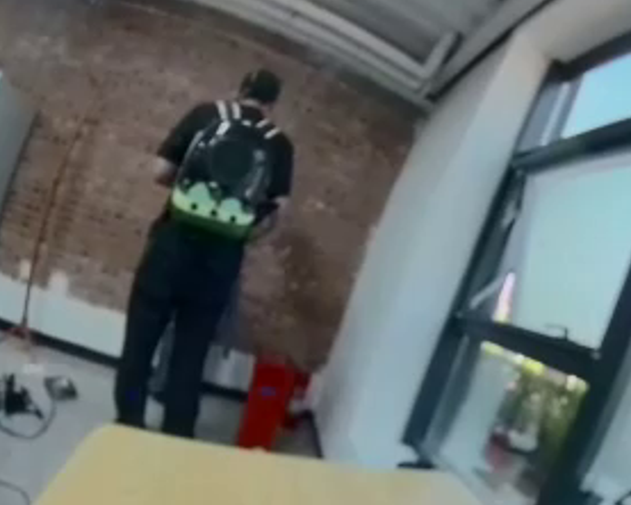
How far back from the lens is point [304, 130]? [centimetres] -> 280.8 centimetres
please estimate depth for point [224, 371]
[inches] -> 100.4 inches
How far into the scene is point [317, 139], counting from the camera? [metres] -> 2.816 metres
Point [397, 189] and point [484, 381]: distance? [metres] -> 1.690 metres
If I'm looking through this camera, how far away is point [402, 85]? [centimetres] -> 270.2 centimetres
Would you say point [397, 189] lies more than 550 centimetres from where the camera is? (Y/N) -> N
